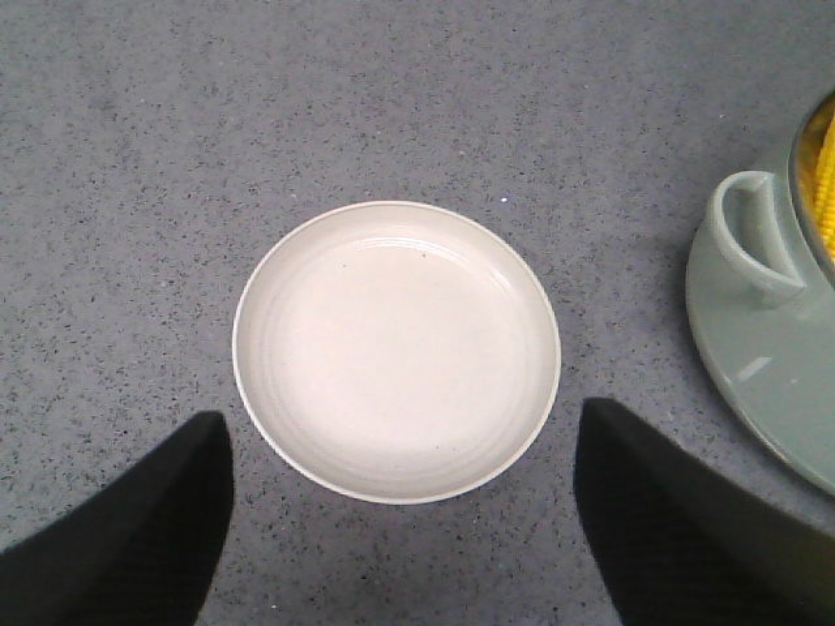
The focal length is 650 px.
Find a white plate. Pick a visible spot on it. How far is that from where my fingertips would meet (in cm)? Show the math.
Where the fingertips would meet: at (403, 448), depth ≈ 12.0 cm
White plate: at (395, 338), depth ≈ 40.3 cm
Forward = object depth - fingertip depth = 40.3 - 12.0 = 28.3 cm
Right of the fingertips ≈ -0.4 cm
Down from the fingertips ≈ 0.3 cm
Total distance = sqrt(forward^2 + right^2 + down^2) = sqrt(28.3^2 + (-0.4)^2 + 0.3^2) = 28.3 cm
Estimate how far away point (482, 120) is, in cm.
51.4
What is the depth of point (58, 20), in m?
0.529
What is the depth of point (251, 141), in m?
0.483
